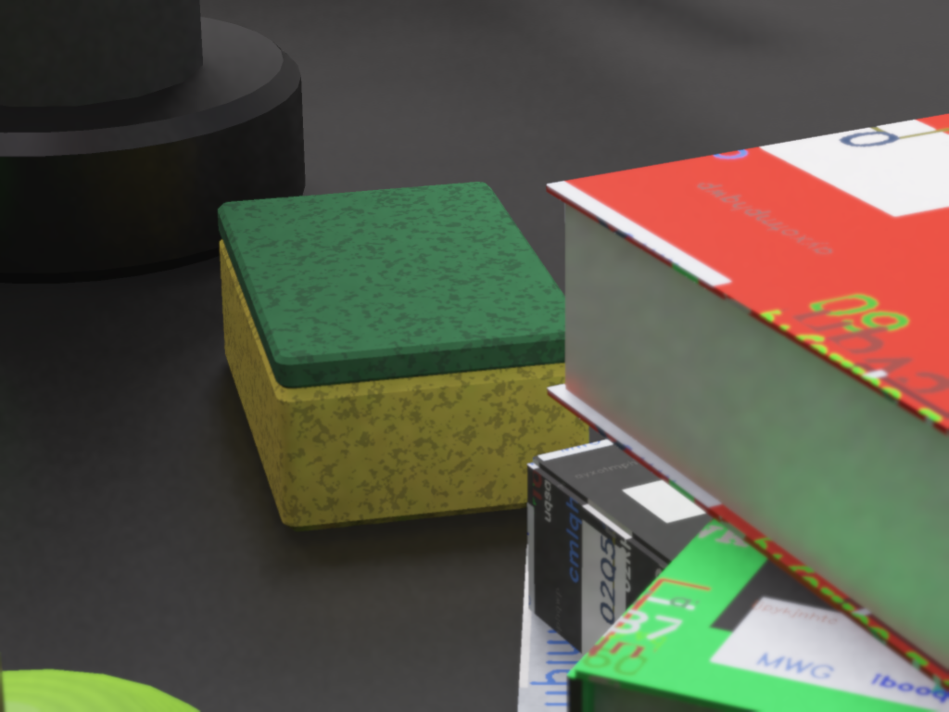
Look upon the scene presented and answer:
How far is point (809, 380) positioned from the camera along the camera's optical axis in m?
0.31

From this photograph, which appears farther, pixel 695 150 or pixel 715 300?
pixel 695 150

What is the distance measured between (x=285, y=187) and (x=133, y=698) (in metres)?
0.34

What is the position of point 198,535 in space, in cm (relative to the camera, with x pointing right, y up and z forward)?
(-4.9, -3.2, 48.1)

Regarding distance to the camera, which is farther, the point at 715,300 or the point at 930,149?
the point at 930,149

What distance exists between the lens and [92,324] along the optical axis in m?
0.58

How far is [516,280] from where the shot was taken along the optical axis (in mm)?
501

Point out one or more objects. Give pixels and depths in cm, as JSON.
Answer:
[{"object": "sponge", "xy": [393, 351], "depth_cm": 47.1}]

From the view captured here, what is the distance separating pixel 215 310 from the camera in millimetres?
583

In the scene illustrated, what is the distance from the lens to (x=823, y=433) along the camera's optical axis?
1.009ft

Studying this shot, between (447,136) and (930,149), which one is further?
(447,136)

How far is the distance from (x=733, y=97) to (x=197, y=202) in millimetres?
182

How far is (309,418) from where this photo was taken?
472 mm

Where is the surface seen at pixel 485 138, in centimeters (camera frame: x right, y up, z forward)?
(0.3, 5.6, 69.2)

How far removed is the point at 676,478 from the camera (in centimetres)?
33.9

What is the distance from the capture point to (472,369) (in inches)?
18.71

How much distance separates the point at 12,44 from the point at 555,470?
0.756ft

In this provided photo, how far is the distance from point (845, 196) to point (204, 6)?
491 mm
